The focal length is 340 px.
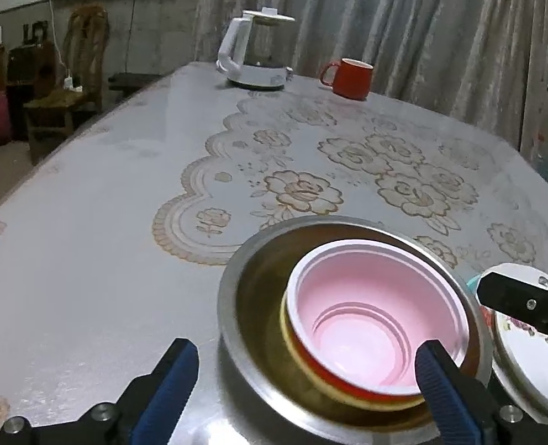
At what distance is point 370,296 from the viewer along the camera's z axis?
0.241 metres

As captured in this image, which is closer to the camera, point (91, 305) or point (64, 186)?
point (91, 305)

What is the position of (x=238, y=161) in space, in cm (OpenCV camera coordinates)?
(-4.5, -7.7, 42.2)

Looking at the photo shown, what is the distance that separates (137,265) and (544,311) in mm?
274

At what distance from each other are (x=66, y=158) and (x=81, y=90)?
1.941 m

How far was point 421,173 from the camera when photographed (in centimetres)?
49.3

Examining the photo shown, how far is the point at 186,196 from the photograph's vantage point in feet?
1.133

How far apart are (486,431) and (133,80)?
7.396 ft

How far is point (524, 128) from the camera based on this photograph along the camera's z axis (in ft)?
4.859

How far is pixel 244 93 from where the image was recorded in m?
0.661

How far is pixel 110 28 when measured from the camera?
180.5cm

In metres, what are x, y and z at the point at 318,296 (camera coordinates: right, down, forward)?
(0.030, 0.051, 0.229)

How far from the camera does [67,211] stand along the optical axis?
300mm

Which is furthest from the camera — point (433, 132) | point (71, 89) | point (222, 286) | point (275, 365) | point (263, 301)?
point (71, 89)

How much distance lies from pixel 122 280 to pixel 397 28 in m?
1.936

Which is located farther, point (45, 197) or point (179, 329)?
point (45, 197)

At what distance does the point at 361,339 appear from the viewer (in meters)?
0.228
